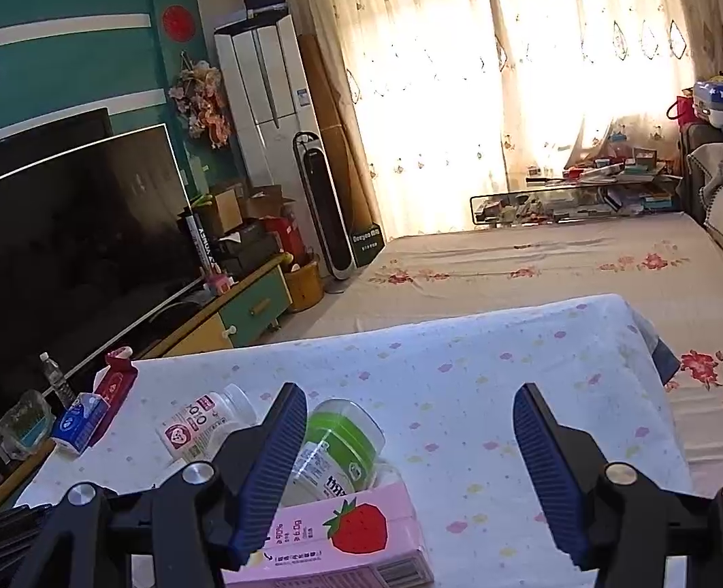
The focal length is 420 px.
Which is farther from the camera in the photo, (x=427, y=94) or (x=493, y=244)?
(x=427, y=94)

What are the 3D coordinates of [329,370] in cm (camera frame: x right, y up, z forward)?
(-3.1, -7.1, 38.6)

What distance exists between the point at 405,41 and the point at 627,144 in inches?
61.94

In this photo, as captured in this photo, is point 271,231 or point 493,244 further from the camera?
point 271,231

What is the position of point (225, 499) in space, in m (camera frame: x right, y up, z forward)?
(-0.029, -0.041, 0.075)

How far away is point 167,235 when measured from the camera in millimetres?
1962

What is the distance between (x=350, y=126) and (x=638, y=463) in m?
2.890

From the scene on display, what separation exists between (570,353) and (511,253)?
176.4cm

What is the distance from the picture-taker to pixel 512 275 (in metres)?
1.717

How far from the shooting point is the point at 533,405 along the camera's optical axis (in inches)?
4.04

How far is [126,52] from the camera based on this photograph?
6.051 feet

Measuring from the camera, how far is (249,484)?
0.080m

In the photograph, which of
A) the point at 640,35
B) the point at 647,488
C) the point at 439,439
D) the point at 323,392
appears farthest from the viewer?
the point at 640,35

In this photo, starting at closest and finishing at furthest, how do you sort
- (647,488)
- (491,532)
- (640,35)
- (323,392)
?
(647,488) < (491,532) < (323,392) < (640,35)

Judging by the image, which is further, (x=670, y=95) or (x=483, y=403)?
(x=670, y=95)

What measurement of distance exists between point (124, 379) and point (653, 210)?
2.441 m

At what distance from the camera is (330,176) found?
2.466m

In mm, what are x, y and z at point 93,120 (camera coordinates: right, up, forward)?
(-1337, 821, 1614)

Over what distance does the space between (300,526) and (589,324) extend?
27.4cm

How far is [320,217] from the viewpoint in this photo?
2494 mm

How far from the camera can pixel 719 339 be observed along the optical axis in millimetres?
902

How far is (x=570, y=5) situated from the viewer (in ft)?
6.100

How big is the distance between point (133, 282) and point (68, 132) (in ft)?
2.614
